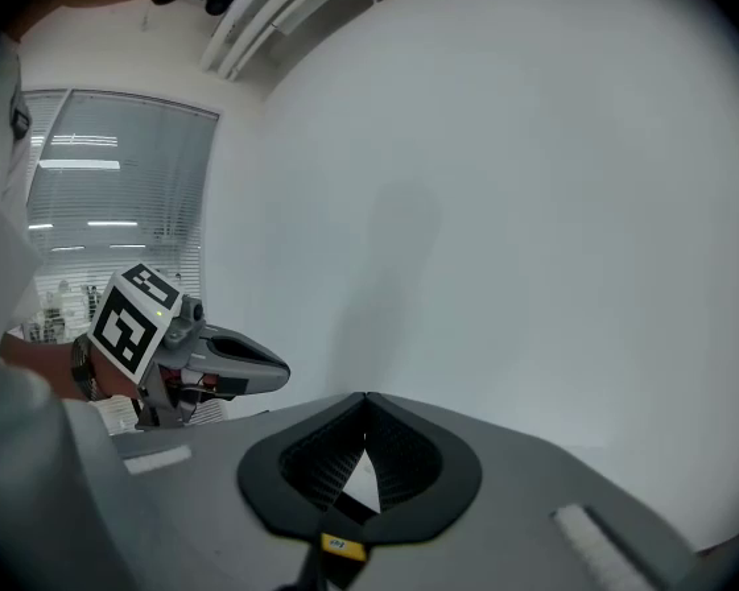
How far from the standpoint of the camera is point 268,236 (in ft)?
2.387

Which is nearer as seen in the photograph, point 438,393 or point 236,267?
point 438,393

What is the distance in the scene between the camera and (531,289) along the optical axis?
325 millimetres

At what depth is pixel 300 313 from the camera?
0.666 metres

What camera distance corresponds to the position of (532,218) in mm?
307

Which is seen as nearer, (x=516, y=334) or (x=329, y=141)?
(x=516, y=334)

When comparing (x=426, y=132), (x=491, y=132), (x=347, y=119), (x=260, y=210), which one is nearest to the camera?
(x=491, y=132)

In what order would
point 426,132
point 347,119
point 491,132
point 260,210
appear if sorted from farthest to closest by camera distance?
point 260,210 → point 347,119 → point 426,132 → point 491,132

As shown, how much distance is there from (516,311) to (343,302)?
440 millimetres

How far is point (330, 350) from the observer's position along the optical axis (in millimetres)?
621

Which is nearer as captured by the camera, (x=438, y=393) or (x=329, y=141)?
(x=438, y=393)

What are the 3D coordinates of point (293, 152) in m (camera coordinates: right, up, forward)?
(-0.297, 0.563, 0.664)

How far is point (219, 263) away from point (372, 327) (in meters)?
0.867

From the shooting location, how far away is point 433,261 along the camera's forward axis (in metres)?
0.438

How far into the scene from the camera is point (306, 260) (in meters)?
0.643

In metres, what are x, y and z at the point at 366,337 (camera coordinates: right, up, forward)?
(-0.009, -0.118, 0.555)

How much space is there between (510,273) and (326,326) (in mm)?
517

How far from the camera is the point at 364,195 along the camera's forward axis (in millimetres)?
519

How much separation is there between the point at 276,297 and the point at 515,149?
0.832 m

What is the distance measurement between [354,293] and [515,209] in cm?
43.9

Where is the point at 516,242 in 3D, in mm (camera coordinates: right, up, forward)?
(286, 107, 332)

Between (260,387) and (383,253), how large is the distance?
0.413 metres

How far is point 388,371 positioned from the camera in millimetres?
526
